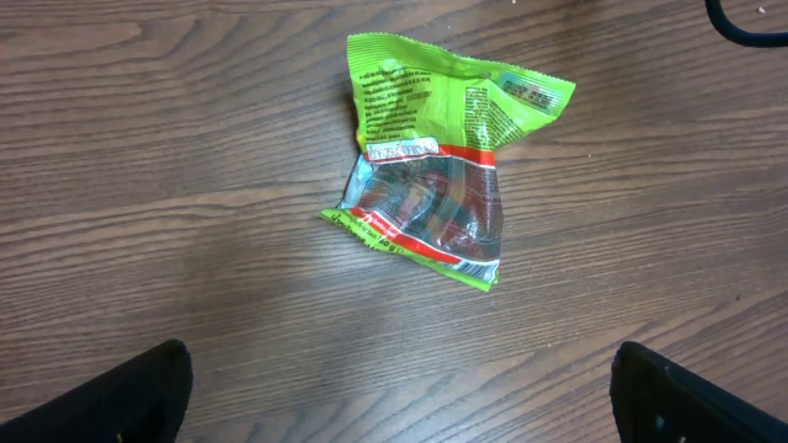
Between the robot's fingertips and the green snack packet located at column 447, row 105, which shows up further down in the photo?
the robot's fingertips
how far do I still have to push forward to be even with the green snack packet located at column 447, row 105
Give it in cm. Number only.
18.4
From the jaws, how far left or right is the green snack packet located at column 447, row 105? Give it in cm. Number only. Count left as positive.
-3.2
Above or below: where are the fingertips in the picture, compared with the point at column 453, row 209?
below
